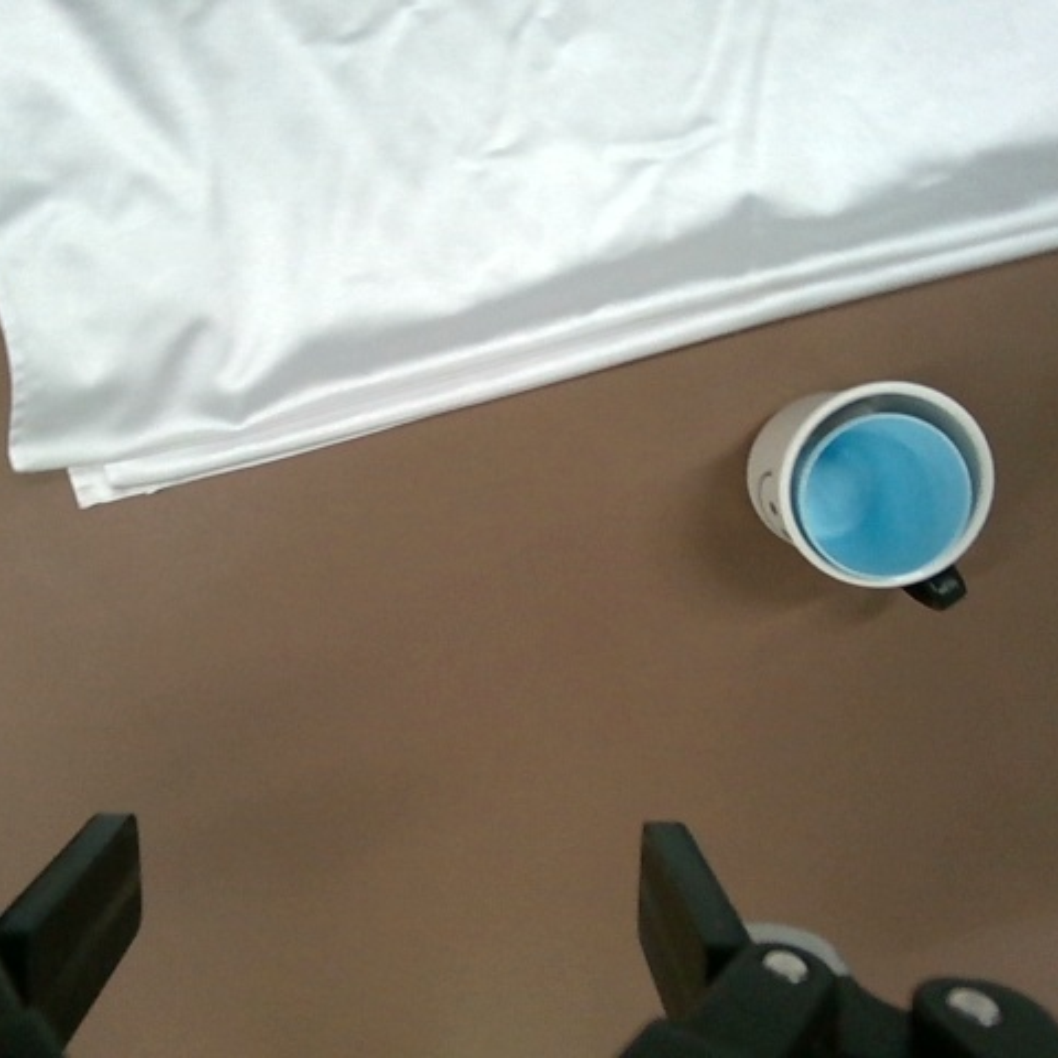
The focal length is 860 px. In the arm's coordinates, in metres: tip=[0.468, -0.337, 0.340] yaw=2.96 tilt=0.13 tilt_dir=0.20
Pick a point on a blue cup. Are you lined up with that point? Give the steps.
Blue cup: pixel (882, 490)
Where the gripper would land: (496, 566)
Gap right in the picture ≈ 0.203 m
Gap up in the picture ≈ 0.044 m
Picture right, in the arm's axes = (cos(yaw), sin(yaw)) = (cos(2.96), sin(2.96)) = (-0.984, 0.181)
Picture up, in the arm's axes = (-sin(yaw), cos(yaw)) = (-0.181, -0.984)
Move = gap right × picture right + gap up × picture up = 0.203 × (-0.984, 0.181) + 0.044 × (-0.181, -0.984) = (-0.208, -0.007) m
New position = tip + move = (0.468, -0.337) + (-0.208, -0.007) = (0.260, -0.344) m
Distance to move = √((-0.208)² + (-0.007)²) = 0.208 m
Lined up (within 0.02 m)? 0.208 ≥ 0.02, so no
